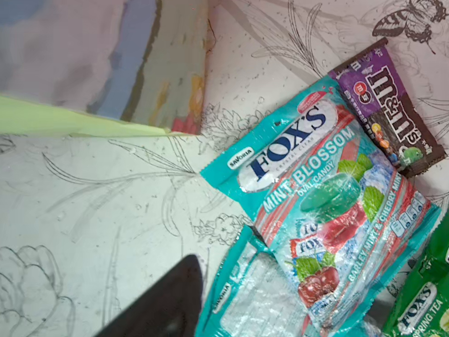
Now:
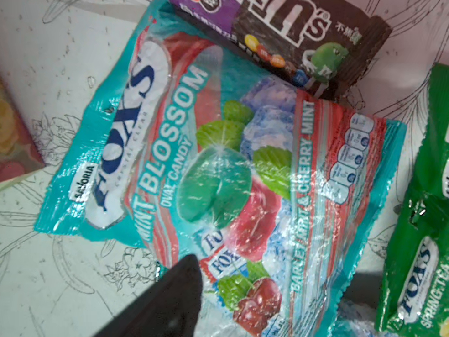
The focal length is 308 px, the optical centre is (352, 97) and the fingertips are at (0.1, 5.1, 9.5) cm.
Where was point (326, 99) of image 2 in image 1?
[405, 176]
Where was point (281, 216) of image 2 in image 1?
[360, 230]
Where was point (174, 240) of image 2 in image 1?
[282, 218]
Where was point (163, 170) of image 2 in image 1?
[311, 173]
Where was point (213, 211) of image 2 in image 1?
[320, 210]
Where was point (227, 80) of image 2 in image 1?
[363, 142]
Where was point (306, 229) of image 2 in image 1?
[371, 244]
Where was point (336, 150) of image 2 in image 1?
[405, 205]
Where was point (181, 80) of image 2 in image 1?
[340, 130]
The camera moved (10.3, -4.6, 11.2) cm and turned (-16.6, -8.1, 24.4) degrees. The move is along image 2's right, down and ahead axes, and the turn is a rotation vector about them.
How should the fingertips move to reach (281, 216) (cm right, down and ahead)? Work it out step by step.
Same point in image 1: (360, 230)
Lens distortion: small
Without the rotation = (360, 230) rotated by (16.6, 8.1, -24.4) degrees = (435, 115)
Disparity in x = 435 − 281 = 154 px
Pixels from centre = 435 − 352 = 83 px
Depth = (focal length × move right − pixels from centre × move ahead) / disparity = (308 × 10.3 − 83 × 11.2) / 154 = (3172.4 − 929.6) / 154 = 2242.8 / 154 = 14.6 cm
Right of the camera ≈ -3.3 cm
Down from the camera ≈ 5.2 cm
Offset = (right, down, depth) − fingertips = (-3.3, 5.2, 14.6) − (0.1, 5.1, 9.5) = (-3.4, 0.1, 5.1) cm
Between the fingers? no
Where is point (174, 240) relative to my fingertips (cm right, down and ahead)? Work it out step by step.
Same point in image 1: (282, 218)
Lens distortion: small
Without the rotation = (282, 218) rotated by (16.6, 8.1, -24.4) degrees = (362, 132)
Disparity in x = 362 − 174 = 188 px
Pixels from centre = 362 − 352 = 10 px
Depth = (focal length × move right − pixels from centre × move ahead) / disparity = (308 × 10.3 − 10 × 11.2) / 188 = (3172.4 − 112) / 188 = 3060.4 / 188 = 16.3 cm
Right of the camera ≈ -9.4 cm
Down from the camera ≈ 7.0 cm
Offset = (right, down, depth) − fingertips = (-9.4, 7.0, 16.3) − (0.1, 5.1, 9.5) = (-9.5, 1.9, 6.8) cm
Between the fingers? no
